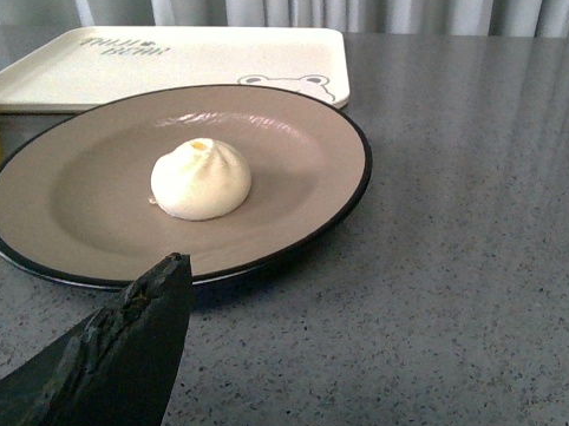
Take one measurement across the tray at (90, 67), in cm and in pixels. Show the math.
True size ≈ 39.2 cm
Edges: (0, 71), (344, 63)
Size in pixels = √((344 - 0)² + (71 - 63)²) = 344 px
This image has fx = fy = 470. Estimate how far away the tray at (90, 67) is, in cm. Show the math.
Distance from the camera = focal length · true size / size in pixels = 470 · 39.2 / 344 = 53.6 cm
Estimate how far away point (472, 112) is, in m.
0.47
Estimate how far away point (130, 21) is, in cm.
74.5
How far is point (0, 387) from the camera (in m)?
0.06
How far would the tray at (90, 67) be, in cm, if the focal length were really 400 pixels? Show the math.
Distance from the camera = focal length · true size / size in pixels = 400 · 39.2 / 344 = 45.6 cm
